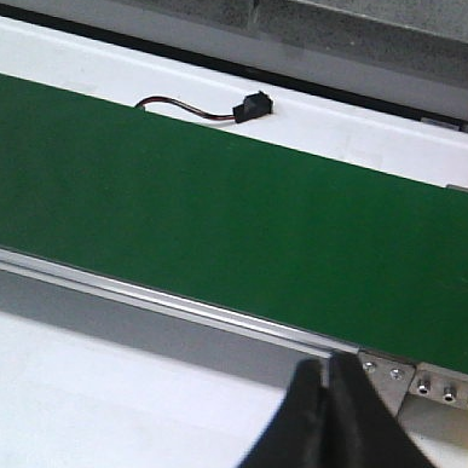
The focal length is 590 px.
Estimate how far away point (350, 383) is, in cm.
9.9
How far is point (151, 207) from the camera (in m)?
0.380
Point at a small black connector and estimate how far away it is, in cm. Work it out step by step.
Location: (258, 104)
Edge pixels: (232, 113), (271, 100)
Apparent span = √((271 - 232)² + (113 - 100)²) = 41 px
Real span ≈ 4.0 cm
Depth = focal length × real span / apparent span = 590 × 4.0 / 41 = 57.6 cm
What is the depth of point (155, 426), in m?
0.358
